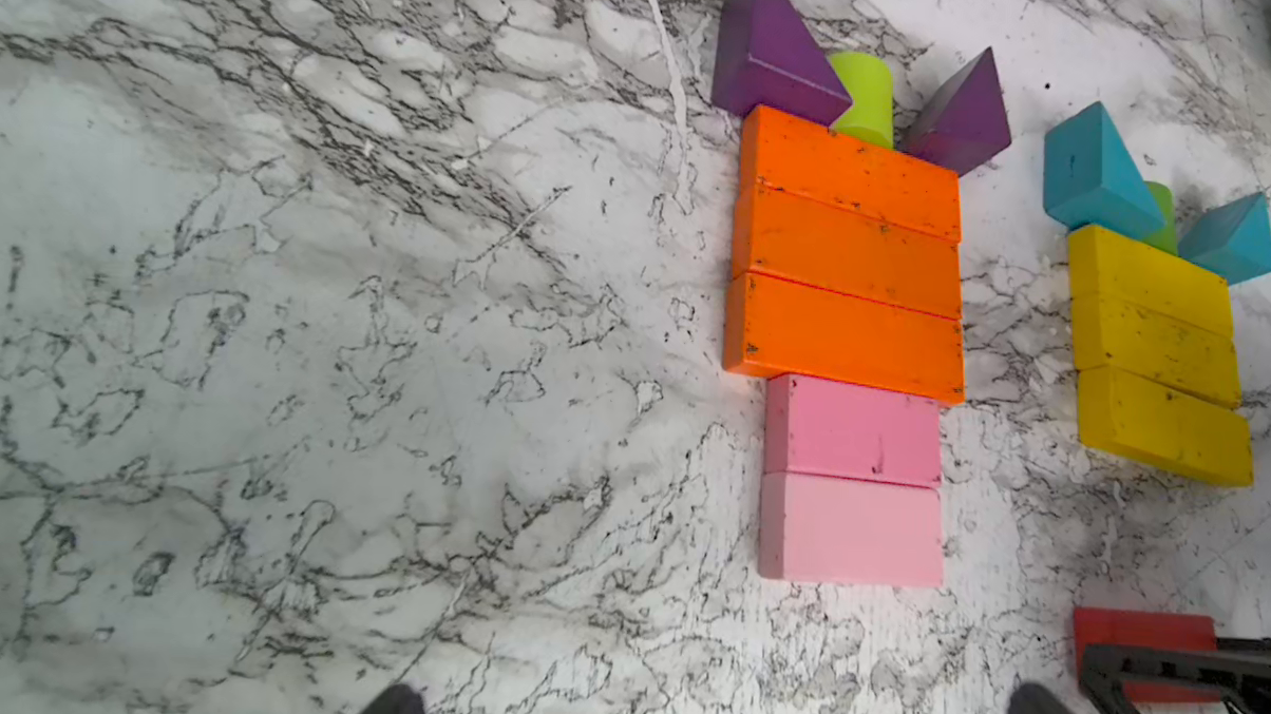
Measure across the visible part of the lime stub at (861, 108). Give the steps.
Actual size ≈ 3.2 cm
Edge pixels: (861, 52), (862, 140)
Apparent size = sqrt((862 - 861)^2 + (140 - 52)^2) = 88 px
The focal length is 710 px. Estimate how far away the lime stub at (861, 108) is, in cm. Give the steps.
Distance from the camera = focal length * actual size / apparent size = 710 * 3.2 / 88 = 25.8 cm
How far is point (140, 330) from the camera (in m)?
0.167
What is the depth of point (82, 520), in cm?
15.5
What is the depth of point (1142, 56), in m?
0.373
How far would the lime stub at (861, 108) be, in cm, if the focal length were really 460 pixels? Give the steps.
Distance from the camera = focal length * actual size / apparent size = 460 * 3.2 / 88 = 16.7 cm
